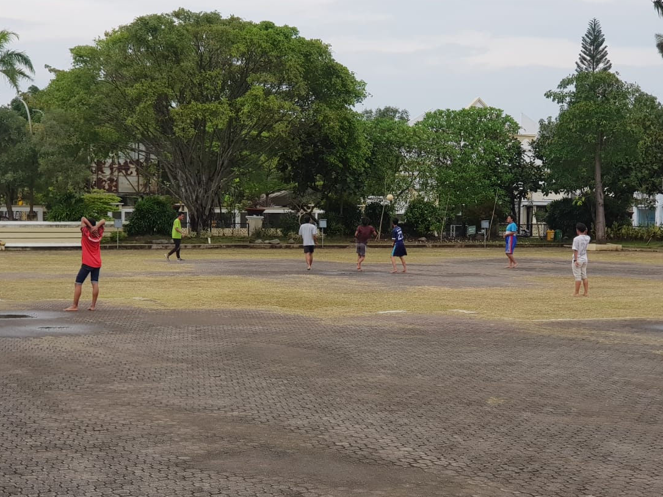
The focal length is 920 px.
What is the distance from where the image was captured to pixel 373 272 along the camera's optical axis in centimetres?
2677

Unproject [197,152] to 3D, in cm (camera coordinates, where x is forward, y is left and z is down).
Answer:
(4658, 676, -484)

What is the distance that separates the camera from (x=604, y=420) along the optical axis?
7.54 meters

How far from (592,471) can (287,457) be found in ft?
6.67

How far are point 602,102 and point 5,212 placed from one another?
48542 mm

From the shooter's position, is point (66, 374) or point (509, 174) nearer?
point (66, 374)

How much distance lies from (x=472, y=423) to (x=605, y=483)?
5.60ft

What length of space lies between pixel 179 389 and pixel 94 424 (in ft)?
4.88

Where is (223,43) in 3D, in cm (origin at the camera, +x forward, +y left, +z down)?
(4310, 507, -960)

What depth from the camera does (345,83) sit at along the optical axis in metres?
46.3

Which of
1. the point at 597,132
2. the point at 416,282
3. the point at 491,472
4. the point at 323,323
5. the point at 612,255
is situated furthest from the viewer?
the point at 597,132

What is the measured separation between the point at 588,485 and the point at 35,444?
3.79m

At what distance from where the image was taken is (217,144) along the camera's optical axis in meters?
48.5

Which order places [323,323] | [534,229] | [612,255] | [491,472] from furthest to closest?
1. [534,229]
2. [612,255]
3. [323,323]
4. [491,472]

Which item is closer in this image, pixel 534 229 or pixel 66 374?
pixel 66 374

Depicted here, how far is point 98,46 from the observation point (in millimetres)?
47061

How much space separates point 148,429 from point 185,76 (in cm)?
3708

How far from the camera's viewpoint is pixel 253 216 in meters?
65.2

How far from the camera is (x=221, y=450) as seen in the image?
254 inches

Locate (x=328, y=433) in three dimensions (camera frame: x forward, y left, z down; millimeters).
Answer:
(7019, 25, 1407)

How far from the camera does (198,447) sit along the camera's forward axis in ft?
21.4

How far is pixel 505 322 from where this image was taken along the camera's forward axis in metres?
14.3

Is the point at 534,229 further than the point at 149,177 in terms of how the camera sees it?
Yes
